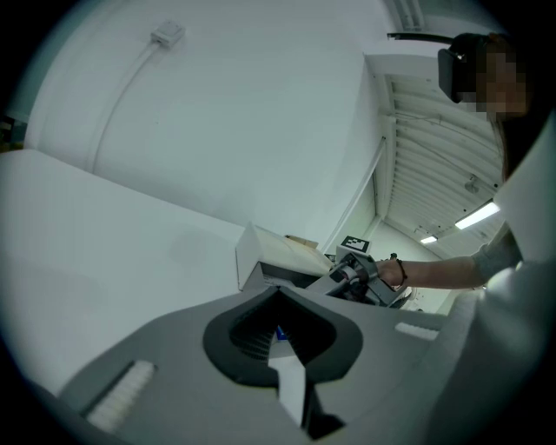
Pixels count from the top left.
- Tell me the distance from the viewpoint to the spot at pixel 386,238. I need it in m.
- 4.021 m
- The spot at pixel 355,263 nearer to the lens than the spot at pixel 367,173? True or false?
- true
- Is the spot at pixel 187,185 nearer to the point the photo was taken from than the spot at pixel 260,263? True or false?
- false
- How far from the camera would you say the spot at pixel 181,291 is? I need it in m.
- 0.151 m
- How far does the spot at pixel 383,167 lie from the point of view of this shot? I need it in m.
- 1.859 m
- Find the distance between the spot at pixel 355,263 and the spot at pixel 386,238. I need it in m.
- 5.446 m
